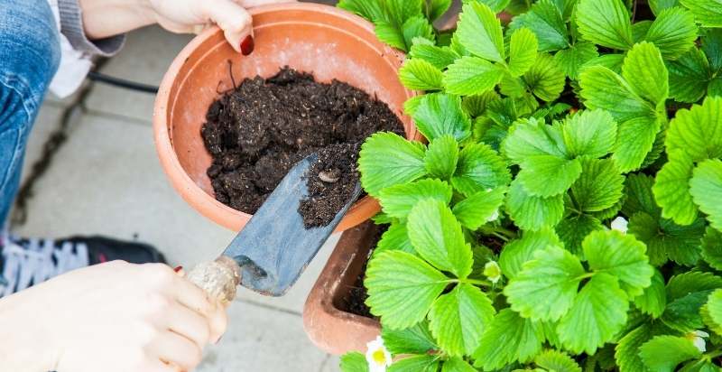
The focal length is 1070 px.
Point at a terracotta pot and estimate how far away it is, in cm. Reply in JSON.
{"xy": [333, 294], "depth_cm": 119.6}
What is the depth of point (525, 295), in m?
0.928
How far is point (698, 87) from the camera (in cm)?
103.2
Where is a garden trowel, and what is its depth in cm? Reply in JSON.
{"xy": [271, 244], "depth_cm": 111.0}
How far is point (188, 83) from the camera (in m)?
1.271
